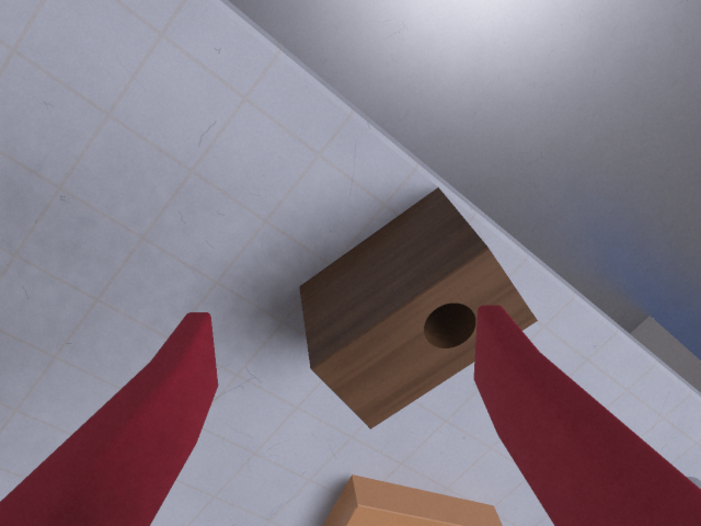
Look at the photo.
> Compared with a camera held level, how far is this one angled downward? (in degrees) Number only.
62
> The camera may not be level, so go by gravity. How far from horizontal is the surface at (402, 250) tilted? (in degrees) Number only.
90
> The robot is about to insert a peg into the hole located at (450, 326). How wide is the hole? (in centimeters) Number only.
1.8
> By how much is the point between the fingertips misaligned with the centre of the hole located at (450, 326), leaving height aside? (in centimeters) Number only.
4.3
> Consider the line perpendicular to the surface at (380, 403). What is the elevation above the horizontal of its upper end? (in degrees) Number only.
90
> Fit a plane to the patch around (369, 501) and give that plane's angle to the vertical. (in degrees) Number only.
1
